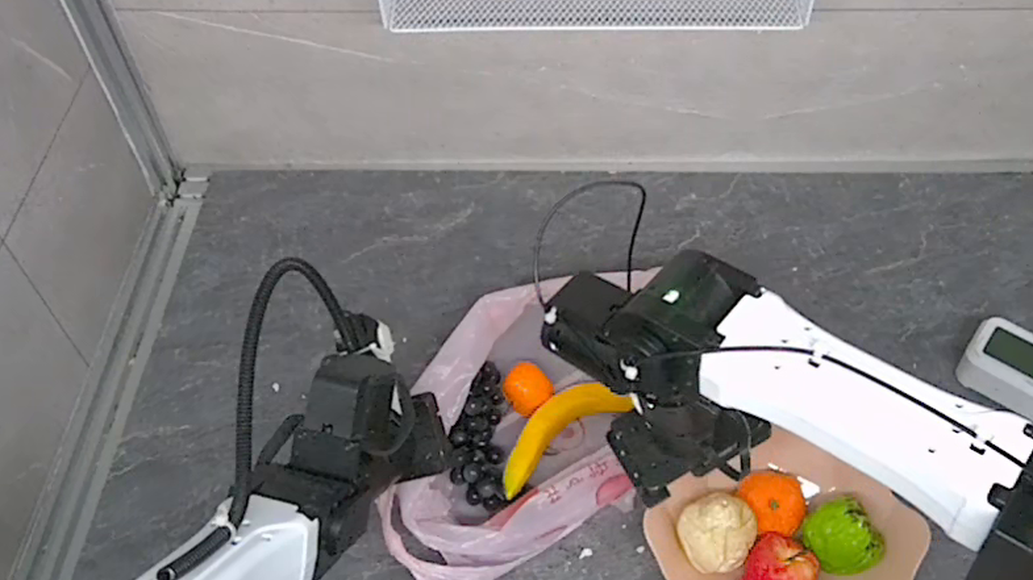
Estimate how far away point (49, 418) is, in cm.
104.1
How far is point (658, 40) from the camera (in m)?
1.121
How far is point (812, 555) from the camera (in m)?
0.845
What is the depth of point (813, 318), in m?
1.083
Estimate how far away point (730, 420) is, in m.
0.730
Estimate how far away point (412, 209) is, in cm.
119.5
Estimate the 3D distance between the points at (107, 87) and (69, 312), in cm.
26.9
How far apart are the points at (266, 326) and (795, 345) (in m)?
0.361
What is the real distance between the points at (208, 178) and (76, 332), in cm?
27.2
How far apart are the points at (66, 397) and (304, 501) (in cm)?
58.8
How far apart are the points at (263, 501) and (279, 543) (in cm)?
4.3
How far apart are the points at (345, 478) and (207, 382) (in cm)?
41.7
